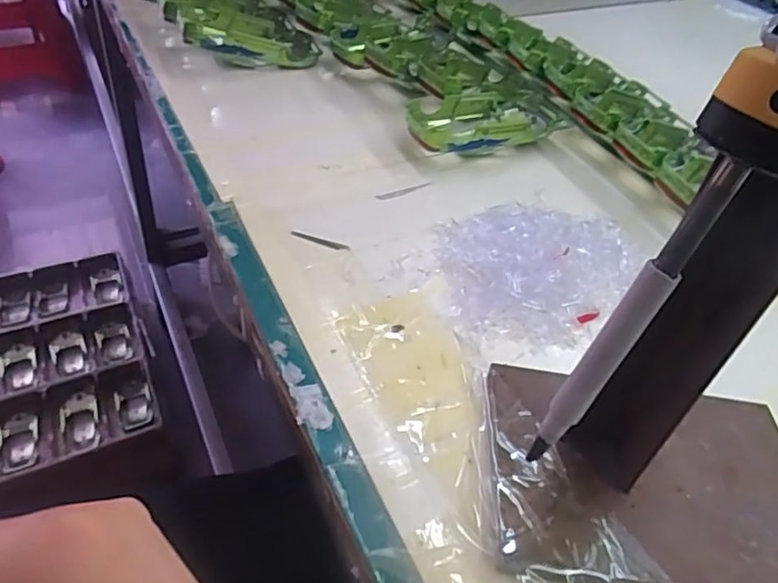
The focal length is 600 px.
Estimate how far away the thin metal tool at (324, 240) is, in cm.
40.1
